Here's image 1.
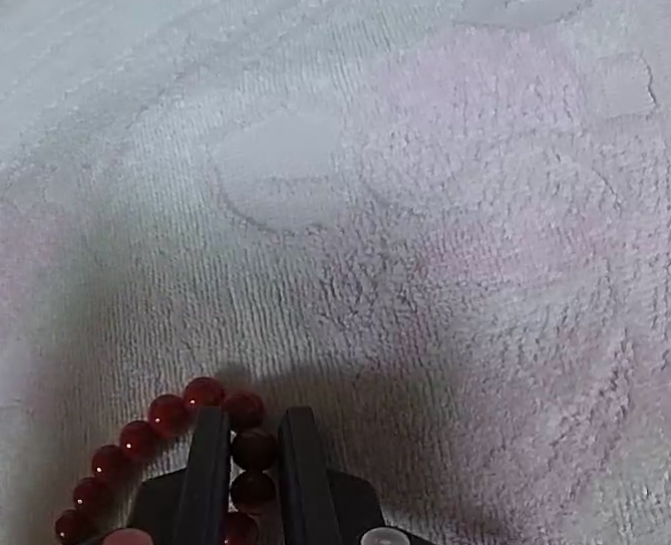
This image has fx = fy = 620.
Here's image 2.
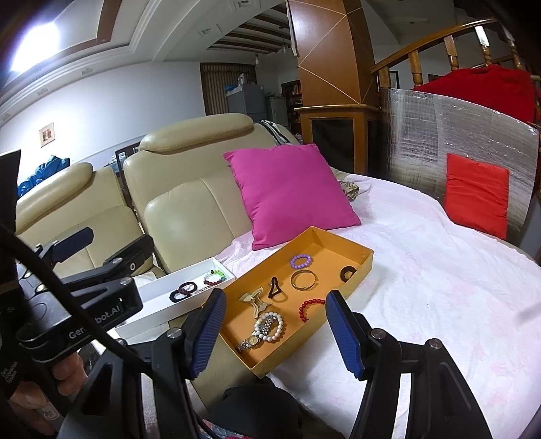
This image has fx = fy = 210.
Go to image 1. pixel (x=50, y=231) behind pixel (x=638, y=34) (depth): 36 mm.
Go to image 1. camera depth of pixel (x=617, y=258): 117 mm.
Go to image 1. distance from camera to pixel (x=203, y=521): 81 mm.
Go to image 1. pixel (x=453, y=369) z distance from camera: 120 mm.
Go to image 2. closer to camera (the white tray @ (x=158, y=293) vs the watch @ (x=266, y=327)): The watch.
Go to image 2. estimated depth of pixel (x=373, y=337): 79 mm.
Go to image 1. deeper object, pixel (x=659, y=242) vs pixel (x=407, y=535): Pixel (x=659, y=242).
